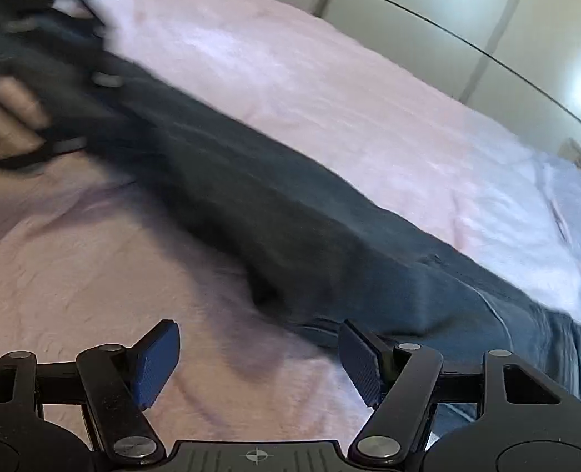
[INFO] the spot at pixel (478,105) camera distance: 181.2 centimeters
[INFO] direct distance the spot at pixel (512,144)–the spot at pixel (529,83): 105.2 centimeters
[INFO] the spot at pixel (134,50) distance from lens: 47.4 centimeters
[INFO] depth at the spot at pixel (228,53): 59.9 centimeters
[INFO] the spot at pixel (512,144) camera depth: 95.7 centimeters
